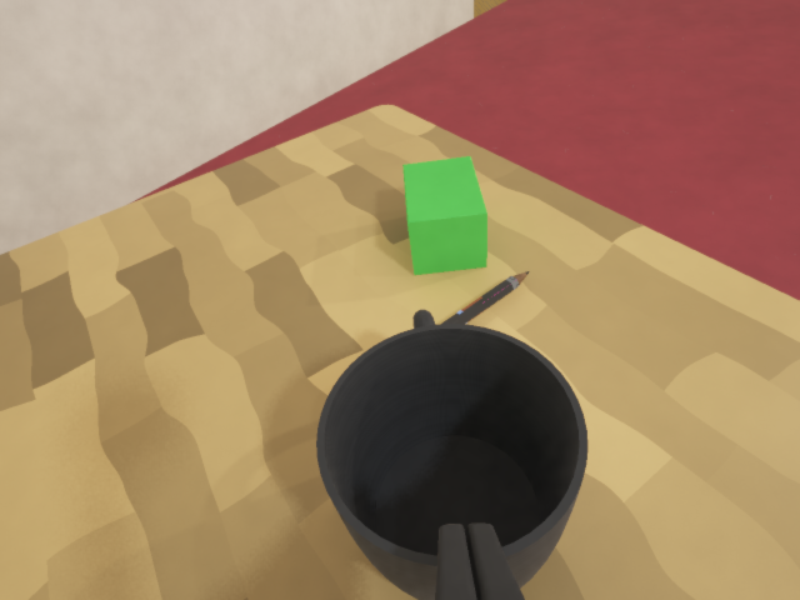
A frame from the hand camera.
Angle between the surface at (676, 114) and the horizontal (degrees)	0
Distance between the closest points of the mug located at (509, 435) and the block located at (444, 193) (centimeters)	9.2
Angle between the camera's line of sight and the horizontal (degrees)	44
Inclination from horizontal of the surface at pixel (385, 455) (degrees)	79
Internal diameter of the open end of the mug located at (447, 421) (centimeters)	8.9
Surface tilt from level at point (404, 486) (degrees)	0
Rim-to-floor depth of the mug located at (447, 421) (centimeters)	7.6
